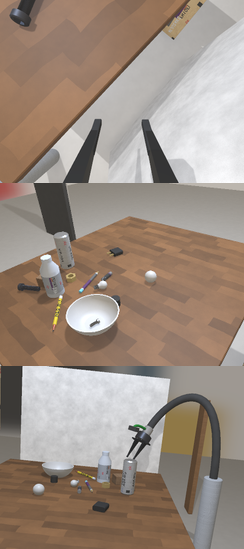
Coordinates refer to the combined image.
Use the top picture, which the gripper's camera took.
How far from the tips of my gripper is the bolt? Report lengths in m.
0.214

